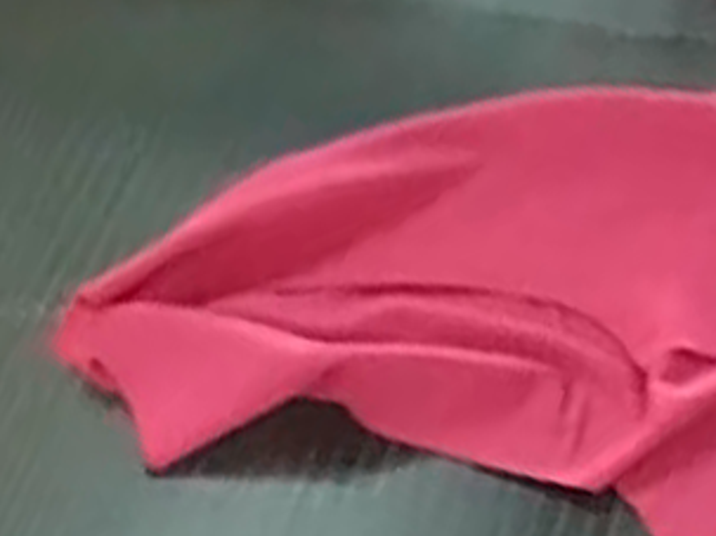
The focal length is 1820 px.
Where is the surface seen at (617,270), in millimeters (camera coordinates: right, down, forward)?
(106, 1, 740)

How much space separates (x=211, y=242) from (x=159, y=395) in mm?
71

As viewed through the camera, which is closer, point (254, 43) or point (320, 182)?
point (320, 182)

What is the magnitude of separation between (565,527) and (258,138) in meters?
0.29

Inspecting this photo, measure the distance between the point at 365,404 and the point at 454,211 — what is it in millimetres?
97

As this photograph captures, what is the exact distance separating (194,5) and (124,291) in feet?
0.59

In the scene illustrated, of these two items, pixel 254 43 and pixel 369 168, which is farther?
pixel 254 43

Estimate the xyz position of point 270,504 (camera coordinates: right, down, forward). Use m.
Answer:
(-0.033, 0.089, 0.684)

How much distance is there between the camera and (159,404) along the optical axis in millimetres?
703

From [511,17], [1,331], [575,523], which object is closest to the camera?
[575,523]

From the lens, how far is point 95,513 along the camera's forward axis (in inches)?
26.73

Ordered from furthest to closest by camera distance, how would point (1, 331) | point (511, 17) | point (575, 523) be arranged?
1. point (511, 17)
2. point (1, 331)
3. point (575, 523)

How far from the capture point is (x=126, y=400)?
2.332ft

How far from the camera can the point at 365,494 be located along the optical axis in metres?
0.68

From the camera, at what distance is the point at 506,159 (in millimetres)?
752

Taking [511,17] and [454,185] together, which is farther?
[511,17]

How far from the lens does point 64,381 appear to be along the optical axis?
0.72 metres

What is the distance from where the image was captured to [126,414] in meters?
0.71

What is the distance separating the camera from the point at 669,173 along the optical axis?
76.4 centimetres

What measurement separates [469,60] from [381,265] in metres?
0.14

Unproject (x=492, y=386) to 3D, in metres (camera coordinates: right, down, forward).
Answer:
(0.052, 0.046, 0.706)

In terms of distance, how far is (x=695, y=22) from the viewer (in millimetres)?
838

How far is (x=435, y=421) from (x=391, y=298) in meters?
0.06
